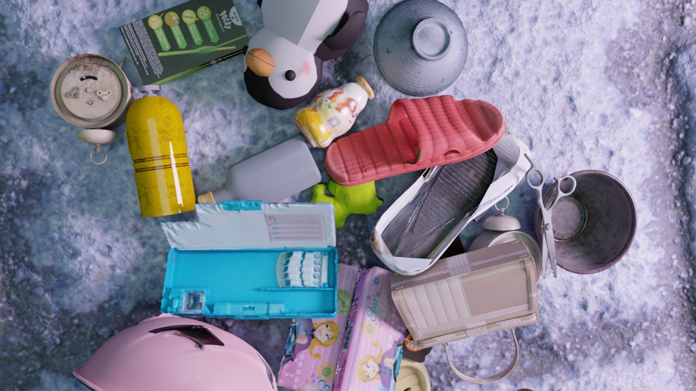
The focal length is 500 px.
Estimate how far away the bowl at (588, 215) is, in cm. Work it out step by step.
Opposite edges: (594, 169), (594, 273)
Real span across the line of sight ≈ 14.9 cm
Apparent span = 273 − 169 = 104 px
Depth = focal length × real span / apparent span = 500 × 14.9 / 104 = 71.6 cm
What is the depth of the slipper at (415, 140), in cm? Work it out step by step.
Opposite edges: (324, 160), (504, 118)
Real span across the line of sight ≈ 24.6 cm
Apparent span = √((504 − 324)² + (160 − 118)²) = 185 px
Depth = focal length × real span / apparent span = 500 × 24.6 / 185 = 66.5 cm
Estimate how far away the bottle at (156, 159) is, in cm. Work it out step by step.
Opposite edges: (147, 85), (169, 215)
Real span across the line of sight ≈ 17.0 cm
Apparent span = √((169 − 147)² + (215 − 85)²) = 132 px
Depth = focal length × real span / apparent span = 500 × 17.0 / 132 = 64.4 cm
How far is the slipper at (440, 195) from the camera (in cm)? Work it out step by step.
Opposite edges: (381, 261), (516, 136)
Real span across the line of sight ≈ 25.2 cm
Apparent span = √((516 − 381)² + (261 − 136)²) = 184 px
Depth = focal length × real span / apparent span = 500 × 25.2 / 184 = 68.5 cm
